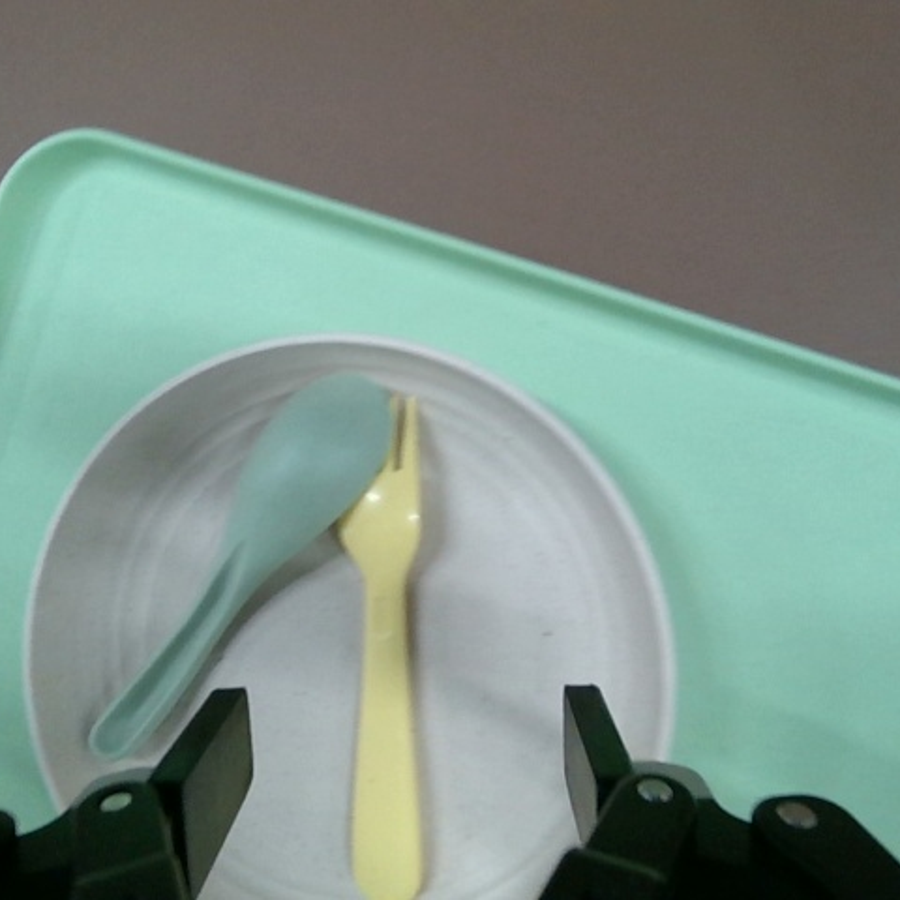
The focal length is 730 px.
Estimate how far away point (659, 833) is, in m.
0.101
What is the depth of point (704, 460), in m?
0.225
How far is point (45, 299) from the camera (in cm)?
25.7
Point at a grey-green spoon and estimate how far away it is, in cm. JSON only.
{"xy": [319, 454], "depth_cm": 22.1}
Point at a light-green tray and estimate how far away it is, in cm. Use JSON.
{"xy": [848, 520], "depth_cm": 21.8}
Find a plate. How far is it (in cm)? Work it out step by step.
Pixel: (539, 599)
Edge pixels: (29, 617), (666, 617)
Apparent size = 666 − 29 = 637 px
Real size ≈ 19.6 cm
Depth = focal length × real size ÷ apparent size = 730 × 19.6 ÷ 637 = 22.5 cm
